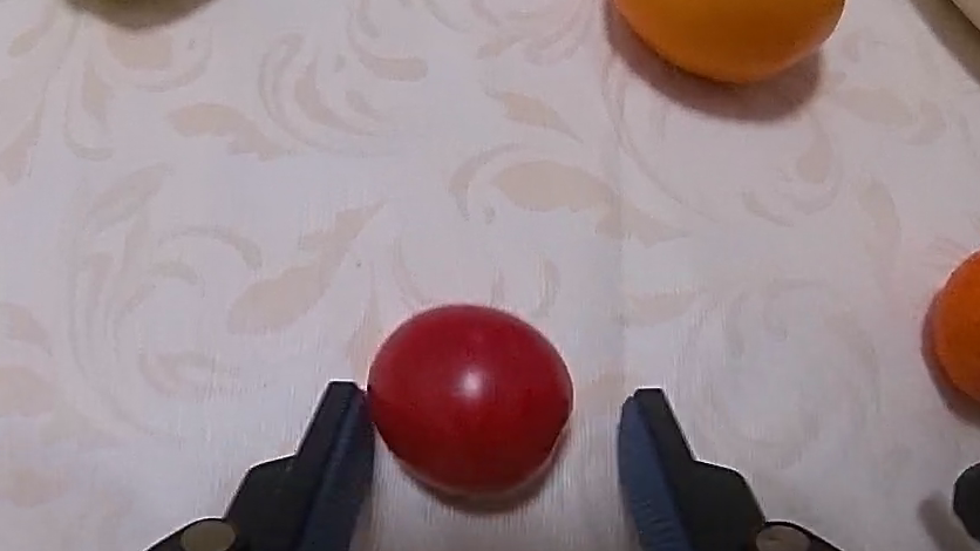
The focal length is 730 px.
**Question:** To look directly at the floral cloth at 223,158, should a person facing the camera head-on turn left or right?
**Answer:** right

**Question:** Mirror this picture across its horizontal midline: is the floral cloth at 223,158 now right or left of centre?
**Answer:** left

